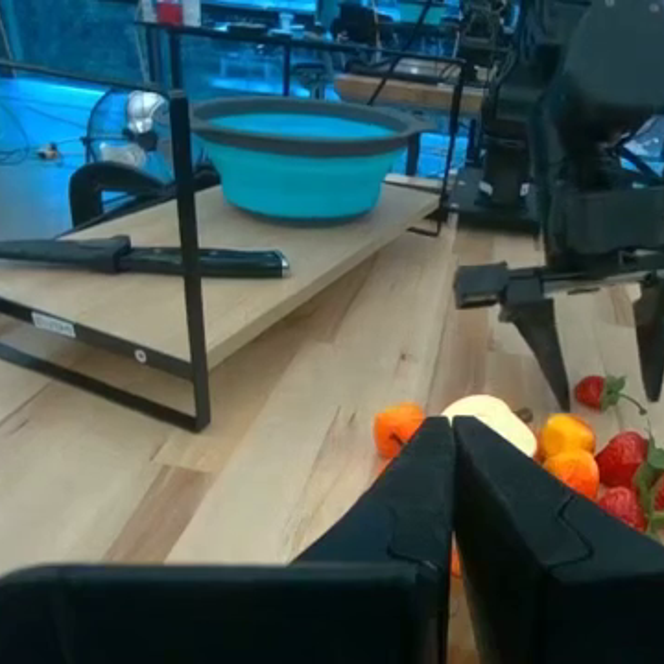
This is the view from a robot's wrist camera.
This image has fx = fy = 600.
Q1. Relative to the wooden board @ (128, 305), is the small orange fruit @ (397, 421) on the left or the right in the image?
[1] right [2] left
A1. 1

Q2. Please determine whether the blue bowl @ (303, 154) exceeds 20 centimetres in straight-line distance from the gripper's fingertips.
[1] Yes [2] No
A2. 1

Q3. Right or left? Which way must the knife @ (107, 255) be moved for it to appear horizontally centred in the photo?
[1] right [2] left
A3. 1

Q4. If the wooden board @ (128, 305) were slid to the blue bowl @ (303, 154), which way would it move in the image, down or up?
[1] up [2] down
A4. 1

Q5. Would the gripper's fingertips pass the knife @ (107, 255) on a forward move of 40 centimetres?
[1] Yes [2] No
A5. 1

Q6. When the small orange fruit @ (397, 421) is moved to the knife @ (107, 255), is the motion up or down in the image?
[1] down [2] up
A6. 2

